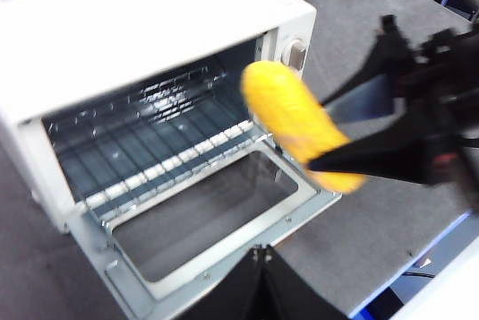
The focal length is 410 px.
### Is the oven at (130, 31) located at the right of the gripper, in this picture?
no

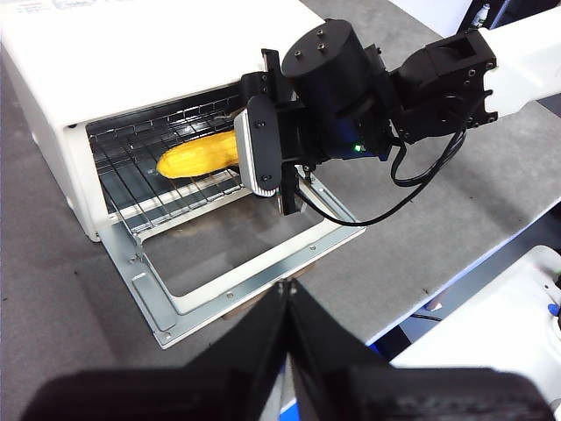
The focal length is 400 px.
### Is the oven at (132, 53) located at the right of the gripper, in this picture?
no

